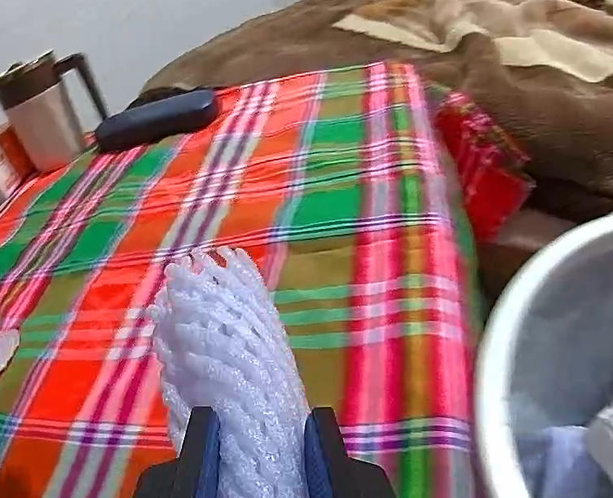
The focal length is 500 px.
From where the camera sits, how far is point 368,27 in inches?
27.94

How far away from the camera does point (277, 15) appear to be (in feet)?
2.665

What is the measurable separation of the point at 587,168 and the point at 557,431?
28.5 centimetres

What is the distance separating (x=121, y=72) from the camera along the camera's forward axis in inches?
51.35

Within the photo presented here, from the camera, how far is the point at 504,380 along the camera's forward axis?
0.185m

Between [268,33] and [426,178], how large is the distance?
0.518 m

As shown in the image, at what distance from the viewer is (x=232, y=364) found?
0.405 feet

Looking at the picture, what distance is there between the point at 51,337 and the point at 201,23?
1466mm

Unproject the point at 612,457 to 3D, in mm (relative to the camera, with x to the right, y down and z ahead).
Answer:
(148, 92, 190)

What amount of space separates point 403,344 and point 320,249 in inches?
3.55

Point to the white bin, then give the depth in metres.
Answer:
(502,412), 0.173 metres

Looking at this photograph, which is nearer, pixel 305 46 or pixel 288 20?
pixel 305 46

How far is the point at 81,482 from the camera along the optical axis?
0.652 ft

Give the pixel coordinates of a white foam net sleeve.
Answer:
(238, 403)

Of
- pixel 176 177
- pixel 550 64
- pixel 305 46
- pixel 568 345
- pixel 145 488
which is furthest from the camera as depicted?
pixel 305 46

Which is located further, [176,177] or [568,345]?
[176,177]

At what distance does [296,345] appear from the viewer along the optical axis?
23.8 cm

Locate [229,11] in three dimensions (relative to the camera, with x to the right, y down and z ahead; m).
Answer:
(-0.245, -0.830, 1.589)

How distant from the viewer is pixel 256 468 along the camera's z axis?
0.343 ft
